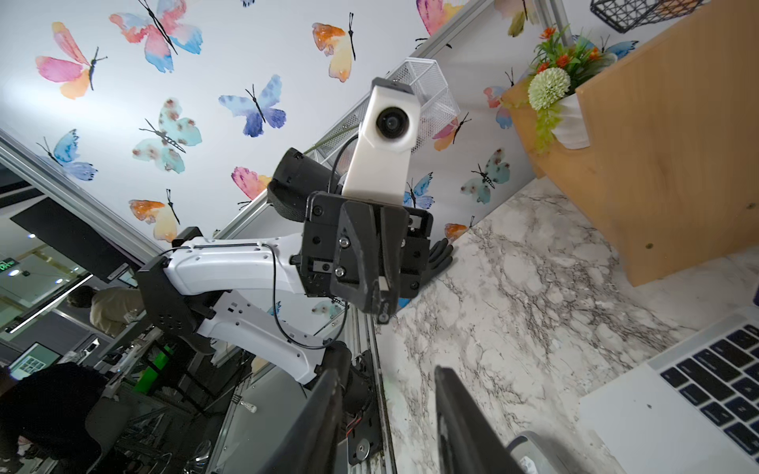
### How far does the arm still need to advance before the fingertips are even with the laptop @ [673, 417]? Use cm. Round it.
The laptop @ [673, 417] is 11 cm ahead.

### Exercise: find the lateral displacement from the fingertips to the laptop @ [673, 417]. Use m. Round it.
Just about 0.30 m right.

